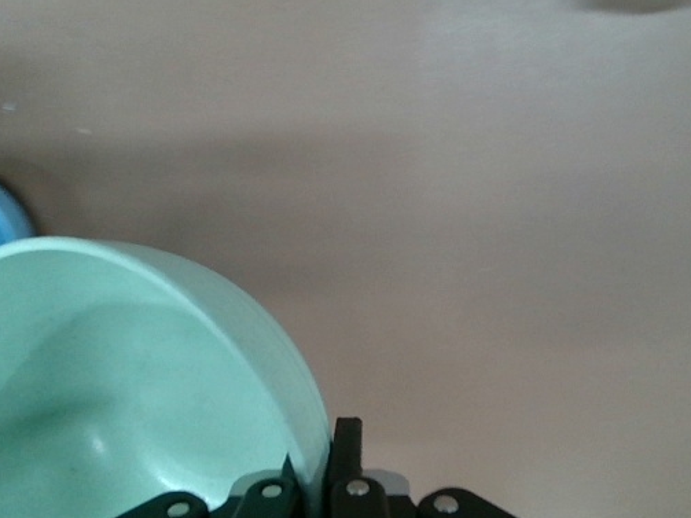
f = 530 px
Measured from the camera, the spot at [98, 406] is 18.7 centimetres away.
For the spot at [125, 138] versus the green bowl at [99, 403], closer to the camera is the green bowl at [99, 403].
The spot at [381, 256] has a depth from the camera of 42.4 centimetres.
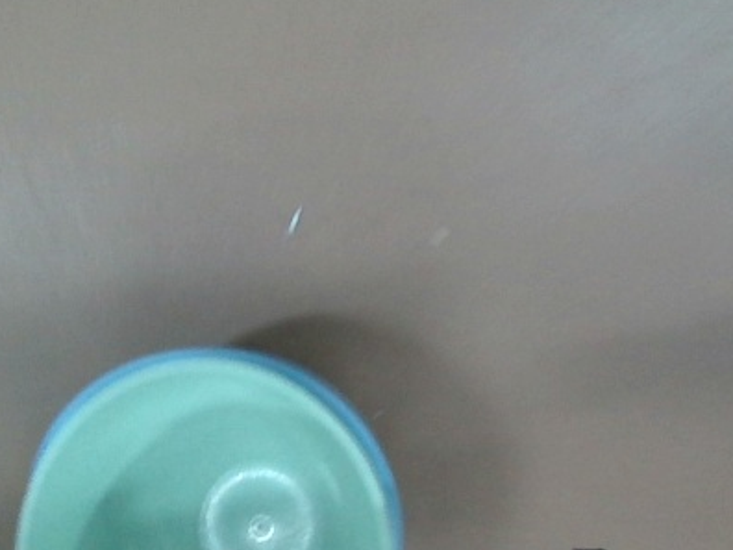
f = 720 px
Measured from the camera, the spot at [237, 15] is 28.2 centimetres away.
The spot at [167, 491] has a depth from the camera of 27.6 centimetres.
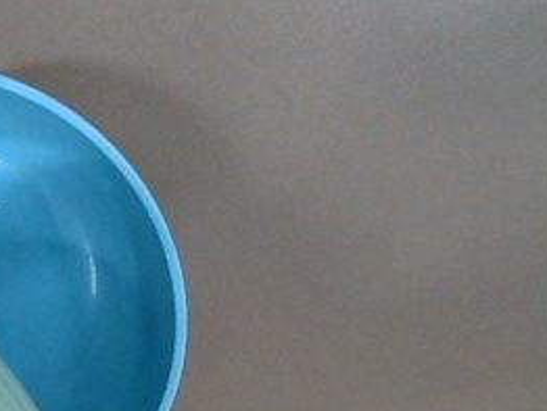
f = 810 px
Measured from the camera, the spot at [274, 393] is 26.6 centimetres away.
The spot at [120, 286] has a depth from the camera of 23.5 centimetres.
